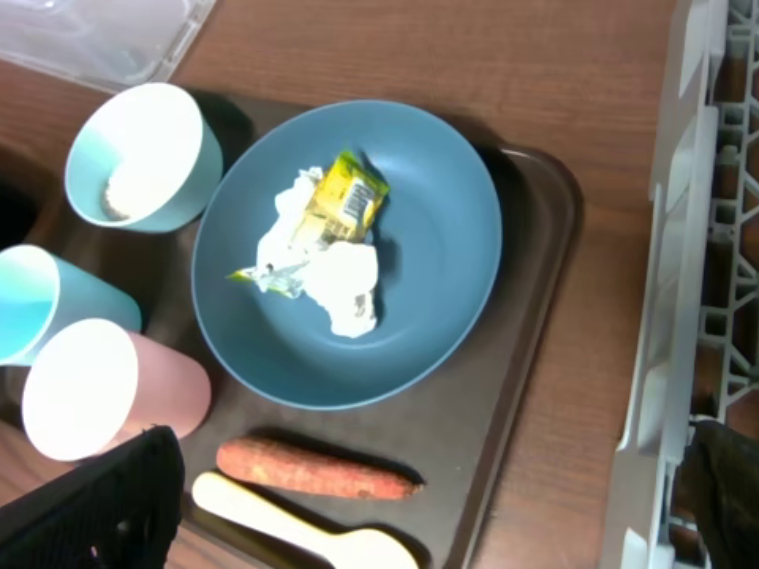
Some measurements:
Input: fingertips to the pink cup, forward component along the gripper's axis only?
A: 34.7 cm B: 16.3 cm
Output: B
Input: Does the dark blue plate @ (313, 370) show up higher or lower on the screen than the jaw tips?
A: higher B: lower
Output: A
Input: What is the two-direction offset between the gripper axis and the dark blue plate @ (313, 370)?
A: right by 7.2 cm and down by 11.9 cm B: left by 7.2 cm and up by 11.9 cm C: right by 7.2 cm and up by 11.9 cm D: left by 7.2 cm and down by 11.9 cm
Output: D
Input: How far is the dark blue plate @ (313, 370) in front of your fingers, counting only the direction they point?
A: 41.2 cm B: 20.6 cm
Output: B
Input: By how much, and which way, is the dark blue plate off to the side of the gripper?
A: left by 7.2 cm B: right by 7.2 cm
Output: A
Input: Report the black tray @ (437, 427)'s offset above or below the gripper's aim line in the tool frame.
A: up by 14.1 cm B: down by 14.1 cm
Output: B
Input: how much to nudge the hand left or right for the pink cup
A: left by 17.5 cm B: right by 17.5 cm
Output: A
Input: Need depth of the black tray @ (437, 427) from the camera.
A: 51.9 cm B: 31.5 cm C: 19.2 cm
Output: B
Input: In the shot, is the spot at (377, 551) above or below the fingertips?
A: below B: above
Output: A
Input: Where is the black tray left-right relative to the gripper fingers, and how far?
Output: right by 0.7 cm
